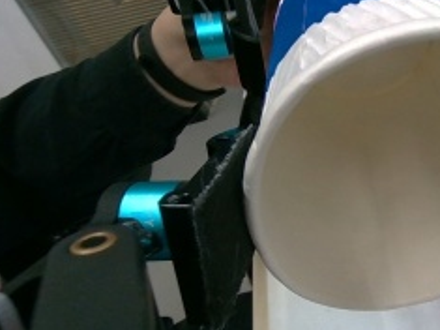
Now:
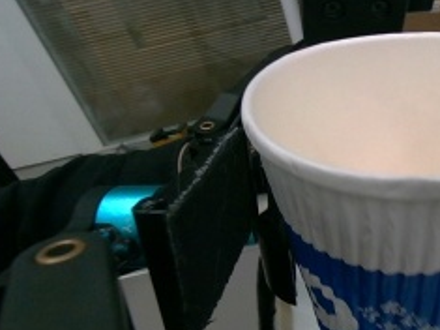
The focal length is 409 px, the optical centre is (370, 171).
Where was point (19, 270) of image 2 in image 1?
on the gripper
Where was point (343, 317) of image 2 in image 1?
moved
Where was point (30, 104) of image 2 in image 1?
[7, 63]
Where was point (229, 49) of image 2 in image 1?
hidden
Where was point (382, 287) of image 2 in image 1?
moved
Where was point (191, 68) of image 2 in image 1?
hidden
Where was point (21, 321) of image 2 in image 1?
on the gripper
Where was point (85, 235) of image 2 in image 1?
on the gripper
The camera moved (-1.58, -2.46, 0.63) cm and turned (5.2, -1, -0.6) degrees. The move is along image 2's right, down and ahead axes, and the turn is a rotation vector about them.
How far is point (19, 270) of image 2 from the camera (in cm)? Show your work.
In image 1: it moves with the camera, so can't triangulate
Depth: about 5.8 cm
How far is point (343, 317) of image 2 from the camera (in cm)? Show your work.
In image 1: it moved, so can't triangulate
Depth: about 9.8 cm
